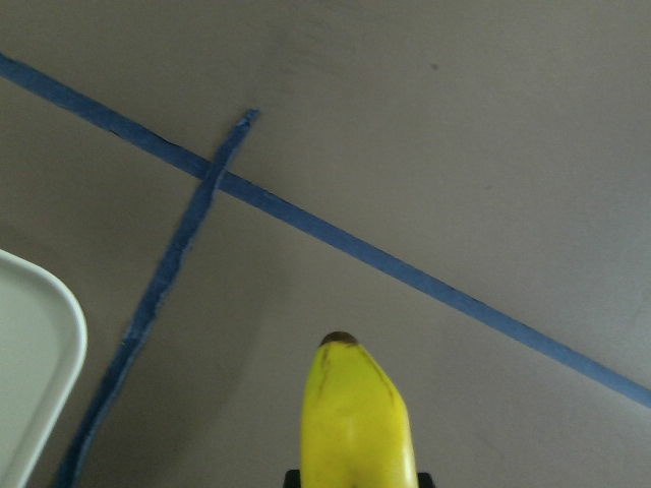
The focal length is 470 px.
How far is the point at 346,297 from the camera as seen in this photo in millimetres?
244

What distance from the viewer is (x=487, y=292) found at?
10.38 inches

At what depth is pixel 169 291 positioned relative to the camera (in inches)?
8.79

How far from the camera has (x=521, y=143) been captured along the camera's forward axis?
27.2cm

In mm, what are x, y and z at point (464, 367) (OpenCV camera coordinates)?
(76, 66, 258)

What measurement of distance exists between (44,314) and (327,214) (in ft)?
0.451

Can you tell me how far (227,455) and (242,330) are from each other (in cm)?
6.0

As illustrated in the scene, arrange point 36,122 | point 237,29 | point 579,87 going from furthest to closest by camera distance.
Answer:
1. point 579,87
2. point 237,29
3. point 36,122

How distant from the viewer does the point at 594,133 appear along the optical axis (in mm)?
285

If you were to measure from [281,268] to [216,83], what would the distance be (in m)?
0.096

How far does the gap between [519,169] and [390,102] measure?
0.085 meters

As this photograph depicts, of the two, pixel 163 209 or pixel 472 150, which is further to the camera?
pixel 472 150

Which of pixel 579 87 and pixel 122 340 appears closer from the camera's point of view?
pixel 122 340

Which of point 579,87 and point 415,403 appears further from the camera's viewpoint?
point 579,87

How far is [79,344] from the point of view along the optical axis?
205 millimetres

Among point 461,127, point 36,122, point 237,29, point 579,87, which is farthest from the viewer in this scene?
point 579,87

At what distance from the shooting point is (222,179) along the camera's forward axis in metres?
0.231

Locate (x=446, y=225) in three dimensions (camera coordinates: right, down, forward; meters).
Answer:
(0.066, -0.012, 0.259)

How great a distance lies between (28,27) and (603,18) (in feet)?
1.043

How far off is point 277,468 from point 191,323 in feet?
0.271

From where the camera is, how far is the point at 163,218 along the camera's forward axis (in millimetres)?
224

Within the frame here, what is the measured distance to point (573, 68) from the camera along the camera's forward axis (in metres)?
0.283

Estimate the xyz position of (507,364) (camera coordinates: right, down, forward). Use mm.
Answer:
(101, 66, 265)
